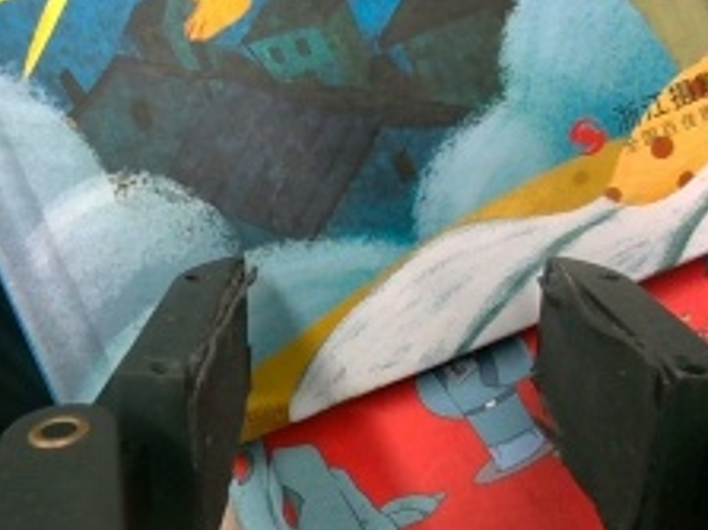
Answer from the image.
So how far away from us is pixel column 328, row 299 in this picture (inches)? About 4.8 inches.
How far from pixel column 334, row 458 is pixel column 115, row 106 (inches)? About 2.8 inches.
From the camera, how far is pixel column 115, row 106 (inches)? About 4.4 inches.
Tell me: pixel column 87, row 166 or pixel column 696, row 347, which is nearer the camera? Pixel column 696, row 347.
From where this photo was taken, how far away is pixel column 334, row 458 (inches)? About 4.8 inches.
